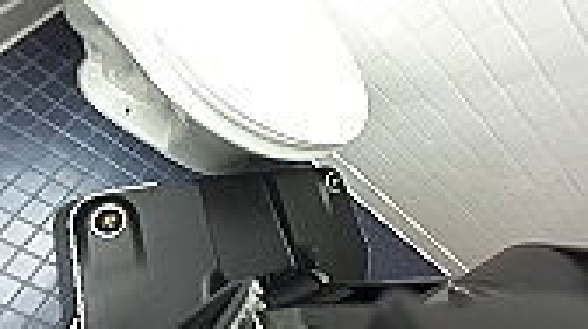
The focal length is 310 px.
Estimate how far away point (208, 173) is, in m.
0.91
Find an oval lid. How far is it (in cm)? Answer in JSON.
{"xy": [257, 50], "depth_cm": 58.6}
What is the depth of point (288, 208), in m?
0.74
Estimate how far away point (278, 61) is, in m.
0.61
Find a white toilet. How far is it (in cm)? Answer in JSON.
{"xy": [222, 78], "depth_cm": 51.4}
